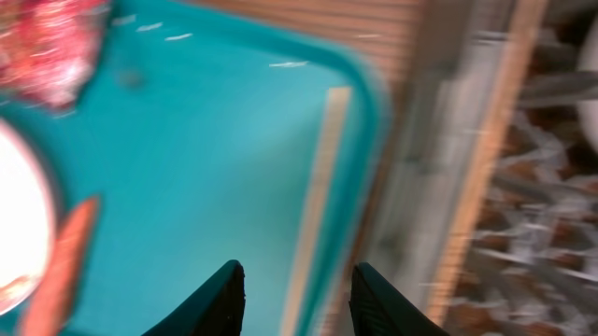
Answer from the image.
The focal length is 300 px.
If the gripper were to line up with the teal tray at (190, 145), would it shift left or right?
left
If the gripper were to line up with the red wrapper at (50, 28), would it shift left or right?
left
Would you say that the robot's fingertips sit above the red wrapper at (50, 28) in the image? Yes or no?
no
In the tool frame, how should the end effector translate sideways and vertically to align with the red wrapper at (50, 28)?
175 mm to the left, 72 mm up
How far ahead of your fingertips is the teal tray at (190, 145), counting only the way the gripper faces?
149 mm
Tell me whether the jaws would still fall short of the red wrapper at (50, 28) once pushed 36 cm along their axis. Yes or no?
no
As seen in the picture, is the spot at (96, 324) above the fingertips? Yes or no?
no
